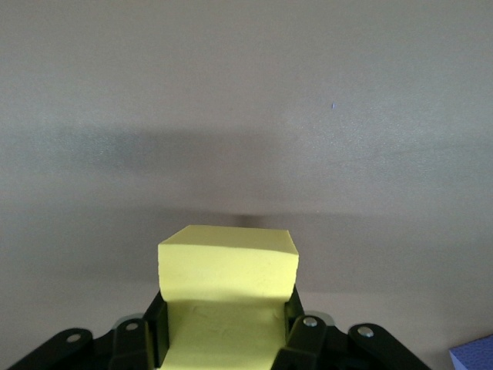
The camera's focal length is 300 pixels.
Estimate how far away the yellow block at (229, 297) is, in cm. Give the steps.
Actual size ≈ 5.7 cm
Edge pixels: (163, 297), (289, 297)
Apparent size = 289 - 163 = 126 px
Depth = focal length * actual size / apparent size = 300 * 5.7 / 126 = 13.6 cm
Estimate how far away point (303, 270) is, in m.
0.237
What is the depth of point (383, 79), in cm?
21.5
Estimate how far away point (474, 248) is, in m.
0.229
